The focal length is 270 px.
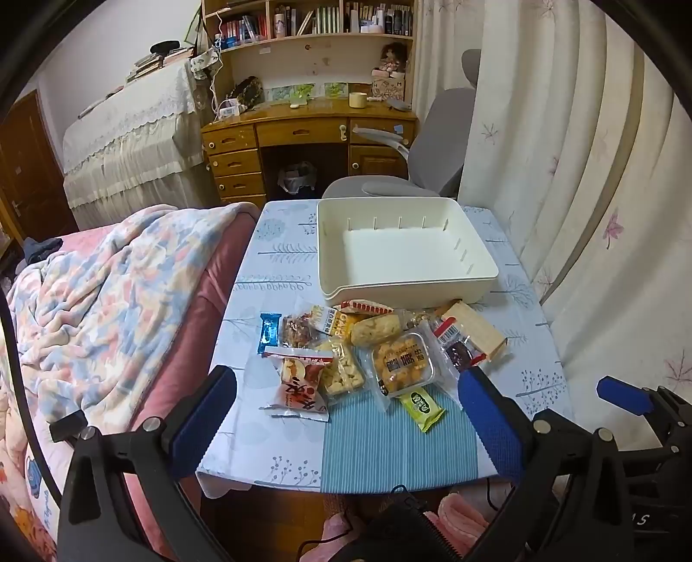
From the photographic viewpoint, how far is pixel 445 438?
33.1cm

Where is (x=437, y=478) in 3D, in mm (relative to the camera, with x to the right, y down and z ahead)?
(132, 263, 294)

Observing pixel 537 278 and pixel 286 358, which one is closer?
pixel 286 358

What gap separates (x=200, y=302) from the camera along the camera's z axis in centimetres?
67.1

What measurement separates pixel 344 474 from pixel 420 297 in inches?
11.88

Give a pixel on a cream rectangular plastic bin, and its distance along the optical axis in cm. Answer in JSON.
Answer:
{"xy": [407, 247], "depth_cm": 57.3}

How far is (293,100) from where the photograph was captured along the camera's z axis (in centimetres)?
125.1

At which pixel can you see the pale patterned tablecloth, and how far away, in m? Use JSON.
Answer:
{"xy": [277, 268], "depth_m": 0.540}

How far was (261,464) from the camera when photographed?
0.309 metres

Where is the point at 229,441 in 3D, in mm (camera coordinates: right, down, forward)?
(-172, 221, 327)

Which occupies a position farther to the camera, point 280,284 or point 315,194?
point 315,194

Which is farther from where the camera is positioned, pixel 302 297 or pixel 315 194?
pixel 315 194

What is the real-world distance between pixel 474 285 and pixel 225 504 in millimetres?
1107

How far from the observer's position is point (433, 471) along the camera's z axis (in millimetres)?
301

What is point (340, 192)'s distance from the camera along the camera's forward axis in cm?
107.9

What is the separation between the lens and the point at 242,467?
30.4cm

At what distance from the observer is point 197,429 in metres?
0.073

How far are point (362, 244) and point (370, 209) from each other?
0.268ft

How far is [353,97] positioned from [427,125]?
491 mm
